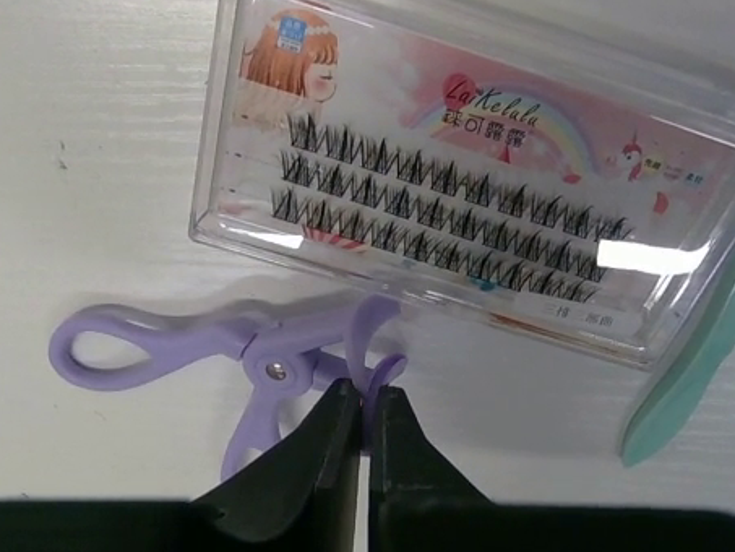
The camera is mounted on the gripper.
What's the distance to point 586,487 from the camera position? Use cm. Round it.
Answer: 19 cm
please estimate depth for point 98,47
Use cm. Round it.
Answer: 14 cm
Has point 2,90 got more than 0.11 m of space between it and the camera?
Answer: yes
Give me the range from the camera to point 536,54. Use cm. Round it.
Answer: 13 cm
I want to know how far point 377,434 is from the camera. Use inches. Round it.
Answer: 4 in
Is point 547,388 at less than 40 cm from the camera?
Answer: yes
